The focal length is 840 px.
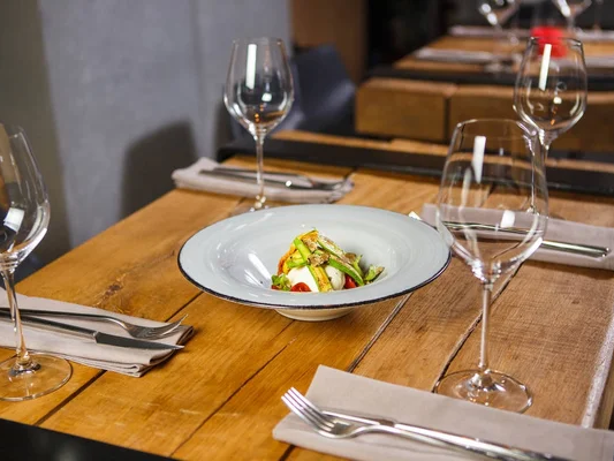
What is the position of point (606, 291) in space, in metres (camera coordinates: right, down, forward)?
(0.36, 0.07, 1.02)

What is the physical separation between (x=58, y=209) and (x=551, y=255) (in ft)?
5.43

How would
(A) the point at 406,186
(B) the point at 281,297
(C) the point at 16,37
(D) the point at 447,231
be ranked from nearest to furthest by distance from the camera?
(D) the point at 447,231 < (B) the point at 281,297 < (A) the point at 406,186 < (C) the point at 16,37

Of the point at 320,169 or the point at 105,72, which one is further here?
the point at 105,72

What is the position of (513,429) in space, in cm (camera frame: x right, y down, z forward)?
(18, 17, 73)

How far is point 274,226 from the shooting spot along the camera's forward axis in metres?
1.13

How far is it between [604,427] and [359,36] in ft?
16.2

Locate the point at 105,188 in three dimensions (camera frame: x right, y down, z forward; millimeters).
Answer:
(-611, -127, 2531)

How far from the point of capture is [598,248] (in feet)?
3.61

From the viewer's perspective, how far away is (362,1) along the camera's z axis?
549 centimetres

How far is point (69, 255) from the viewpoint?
3.87 ft

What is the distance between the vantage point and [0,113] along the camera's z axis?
2.34 metres

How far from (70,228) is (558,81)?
158 centimetres

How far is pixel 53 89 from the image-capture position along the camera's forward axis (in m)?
2.27

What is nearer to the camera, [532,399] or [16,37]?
[532,399]

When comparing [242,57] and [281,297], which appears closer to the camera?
[281,297]

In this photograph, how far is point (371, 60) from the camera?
5580mm

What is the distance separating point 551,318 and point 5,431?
0.59 m

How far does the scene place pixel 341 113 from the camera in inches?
120

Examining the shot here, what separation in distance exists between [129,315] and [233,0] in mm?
2304

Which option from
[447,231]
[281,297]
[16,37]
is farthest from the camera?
[16,37]

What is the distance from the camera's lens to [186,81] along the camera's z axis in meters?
2.86

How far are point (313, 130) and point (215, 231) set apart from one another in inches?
71.3
